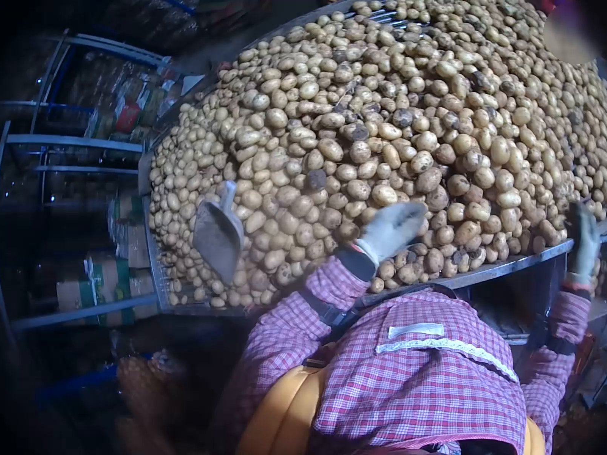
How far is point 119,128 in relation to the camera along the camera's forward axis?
64.31 inches

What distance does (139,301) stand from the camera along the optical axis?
46.19 inches

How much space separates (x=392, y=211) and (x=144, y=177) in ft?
3.882

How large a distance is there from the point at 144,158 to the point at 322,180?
3.347 ft

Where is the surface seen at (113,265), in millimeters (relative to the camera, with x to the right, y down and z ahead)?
(-1167, 226, 1064)

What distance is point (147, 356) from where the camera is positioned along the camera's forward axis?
104.4 cm

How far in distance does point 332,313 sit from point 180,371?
128.8cm

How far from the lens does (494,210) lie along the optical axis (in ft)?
1.348

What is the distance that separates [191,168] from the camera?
702 millimetres

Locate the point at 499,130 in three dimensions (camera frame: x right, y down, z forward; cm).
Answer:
(47.0, -23.9, 37.4)

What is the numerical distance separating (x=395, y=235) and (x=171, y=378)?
1.424m

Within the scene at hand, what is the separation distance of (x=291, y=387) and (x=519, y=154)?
600 millimetres

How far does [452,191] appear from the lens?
424 millimetres

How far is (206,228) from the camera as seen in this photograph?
66.9 centimetres

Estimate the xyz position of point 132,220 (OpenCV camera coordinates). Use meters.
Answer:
(-1.102, -0.050, 1.207)

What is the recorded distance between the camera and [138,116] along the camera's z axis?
173.3 centimetres

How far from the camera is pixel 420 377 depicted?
6.22 inches

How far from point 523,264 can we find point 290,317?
539 millimetres
